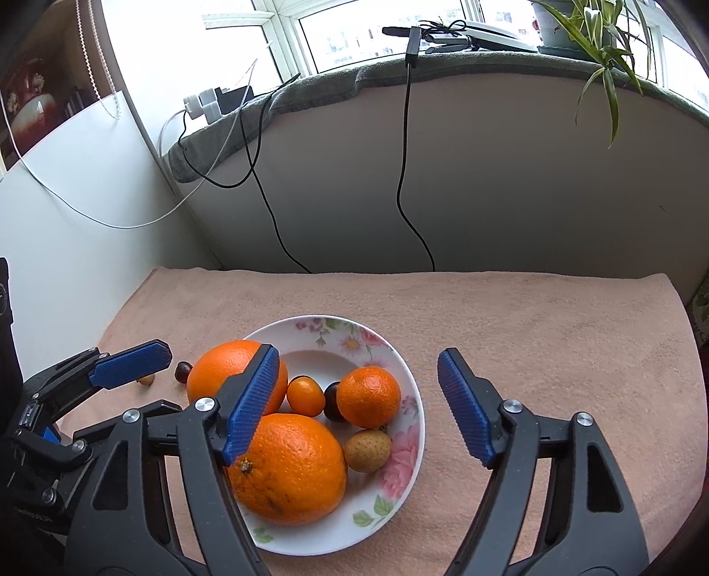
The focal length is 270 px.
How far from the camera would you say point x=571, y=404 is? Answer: 13.0 cm.
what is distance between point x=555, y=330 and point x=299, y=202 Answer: 37.5 cm.
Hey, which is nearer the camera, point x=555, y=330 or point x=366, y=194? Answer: Point x=555, y=330.
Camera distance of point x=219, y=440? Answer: 6.2 cm.
